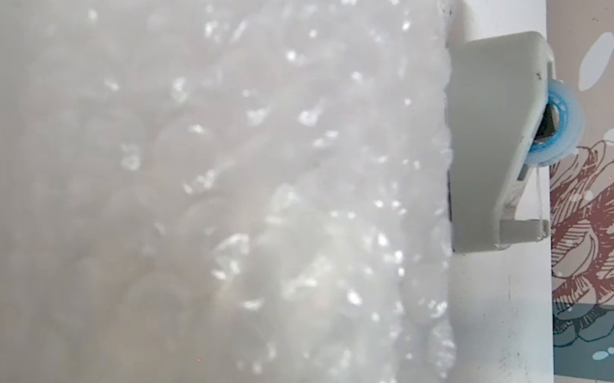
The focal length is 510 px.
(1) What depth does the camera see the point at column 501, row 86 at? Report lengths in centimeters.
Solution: Maybe 31.9cm.
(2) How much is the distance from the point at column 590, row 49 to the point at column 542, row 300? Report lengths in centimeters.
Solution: It comes to 31.8cm.
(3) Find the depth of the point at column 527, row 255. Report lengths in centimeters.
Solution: 53.3cm or so.
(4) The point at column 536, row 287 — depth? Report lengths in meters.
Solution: About 0.573m from the camera.
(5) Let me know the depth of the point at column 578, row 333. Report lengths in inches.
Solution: 27.9in, roughly.
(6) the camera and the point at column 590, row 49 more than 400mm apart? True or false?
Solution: True.
